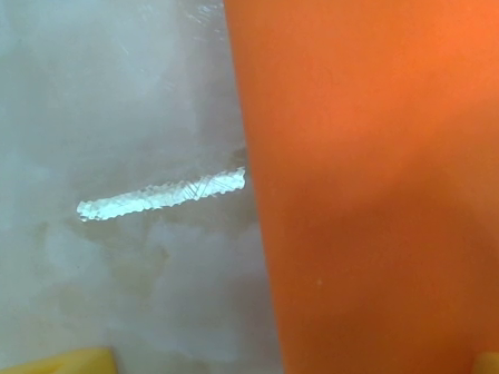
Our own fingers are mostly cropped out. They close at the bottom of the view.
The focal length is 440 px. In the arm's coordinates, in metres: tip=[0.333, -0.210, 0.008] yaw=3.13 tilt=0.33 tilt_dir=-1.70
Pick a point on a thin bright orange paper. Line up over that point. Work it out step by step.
Thin bright orange paper: pixel (446, 95)
Going straight down, the gripper lands at: (292, 370)
Gap right in the image ≈ 0.029 m
Gap up in the image ≈ 0.057 m
Image right, in the arm's axes = (cos(yaw), sin(yaw)) = (cos(3.13), sin(3.13)) = (-1.000, 0.012)
Image up, in the arm's axes = (-sin(yaw), cos(yaw)) = (-0.012, -1.000)
Move = gap right · image right + gap up · image up = 0.029 · (-1.000, 0.012) + 0.057 · (-0.012, -1.000) = (-0.030, -0.057) m
Goal = tip + move = (0.333, -0.210) + (-0.030, -0.057) = (0.303, -0.267) m
Length of the move = √((-0.030)² + (-0.057)²) = 0.064 m
Already lined up (within 0.02 m)? 0.064 ≥ 0.02, so no
